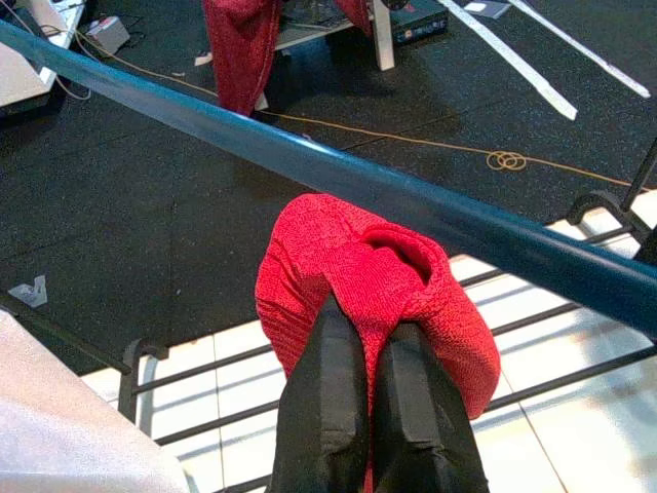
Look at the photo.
> Depth to the point at [504, 478], please.
I'd estimate 64.7 cm.
> I'd like to know the distance between the point at [250, 369] and the point at [327, 276].
It's about 80.3 cm.
> Is the point at [400, 439] nearer to the camera than the point at [250, 369], or the other way round?
The point at [400, 439] is the nearer one.
> Check which of the point at [254, 434] and the point at [486, 41] is farther from the camera.
The point at [486, 41] is deeper.
> What's farther from the viewpoint: the point at [333, 368] or the point at [327, 276]?
The point at [327, 276], it's more distant.
> need distance the point at [486, 41] to the point at [400, 439]
Best guess: 155.0 cm.
